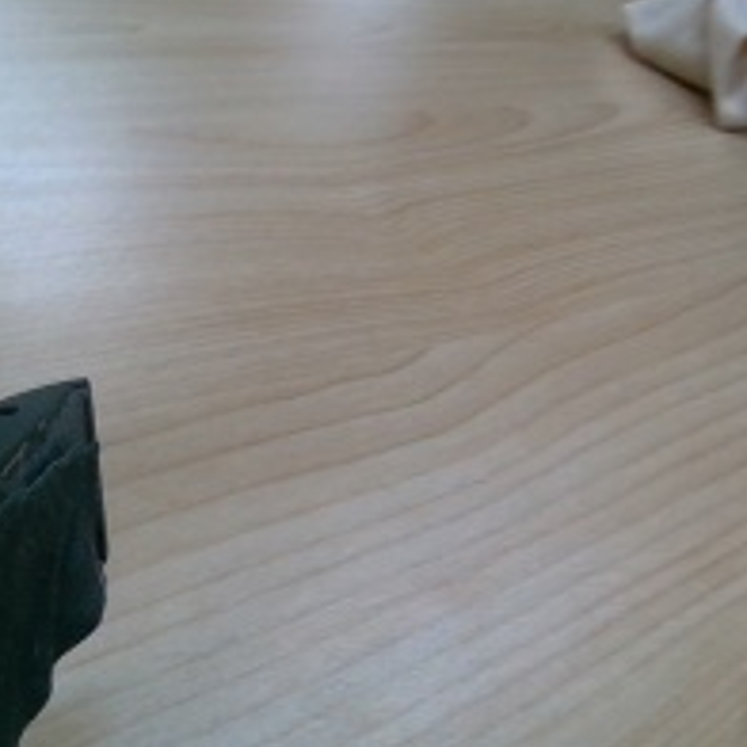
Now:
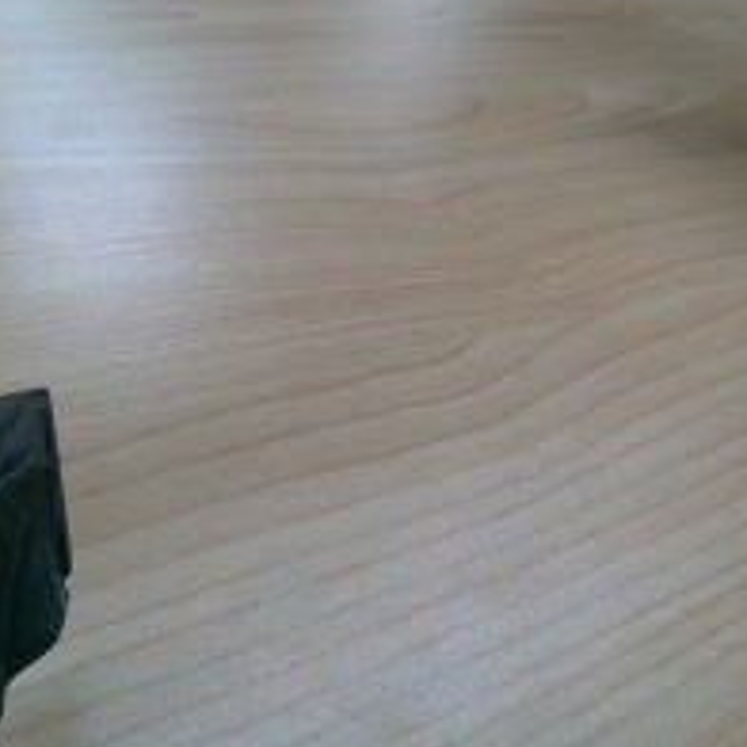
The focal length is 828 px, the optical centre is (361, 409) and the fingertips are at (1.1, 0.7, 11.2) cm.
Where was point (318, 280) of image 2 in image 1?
[273, 291]
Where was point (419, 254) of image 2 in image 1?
[370, 266]
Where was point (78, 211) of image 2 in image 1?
[33, 223]
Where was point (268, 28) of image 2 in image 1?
[217, 42]
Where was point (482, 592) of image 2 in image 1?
[438, 592]
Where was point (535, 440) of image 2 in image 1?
[485, 446]
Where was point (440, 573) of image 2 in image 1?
[397, 575]
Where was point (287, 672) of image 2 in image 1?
[254, 674]
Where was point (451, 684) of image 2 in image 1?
[411, 681]
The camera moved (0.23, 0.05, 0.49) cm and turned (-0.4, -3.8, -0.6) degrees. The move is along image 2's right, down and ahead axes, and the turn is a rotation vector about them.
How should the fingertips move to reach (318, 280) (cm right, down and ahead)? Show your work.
Same point in image 1: (273, 291)
Lens distortion: small
With the camera's turn undone = (273, 291) rotated by (0.4, 3.8, 0.6) degrees = (329, 285)
Parallax in x = 329 - 318 = 11 px
Pixels from centre = 329 - 361 = -32 px
Depth = (focal length * move right - pixels from centre * move ahead) / parallax = (828 * 0.23 - (-32) * 0.49) / 11 = (190.44 - (-15.68)) / 11 = 206.12 / 11 = 18.7 cm
Right of the camera = (x - centre x) * depth / focal length = (318 - 361) * 18.7 / 828 = -1.0 cm
Down from the camera = (y - centre y) * depth / focal length = (280 - 409) * 18.7 / 828 = -2.9 cm
Offset = (right, down, depth) - fingertips = (-1.0, -2.9, 18.7) - (1.1, 0.7, 11.2) = (-2.1, -3.6, 7.5) cm
Is that point where the fingertips would close? no
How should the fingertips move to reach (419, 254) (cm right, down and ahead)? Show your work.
Same point in image 1: (370, 266)
Lens distortion: small
With the camera's turn undone = (370, 266) rotated by (0.4, 3.8, 0.6) degrees = (427, 260)
Parallax in x = 427 - 419 = 8 px, too small to triangulate
Estimated depth ~ 19.7 cm
Right of the camera = (x - centre x) * depth / focal length = (419 - 361) * 19.7 / 828 = 1.4 cm
Down from the camera = (y - centre y) * depth / focal length = (254 - 409) * 19.7 / 828 = -3.7 cm
Offset = (right, down, depth) - fingertips = (1.4, -3.7, 19.7) - (1.1, 0.7, 11.2) = (0.3, -4.4, 8.5) cm
Is that point where the fingertips would close? no
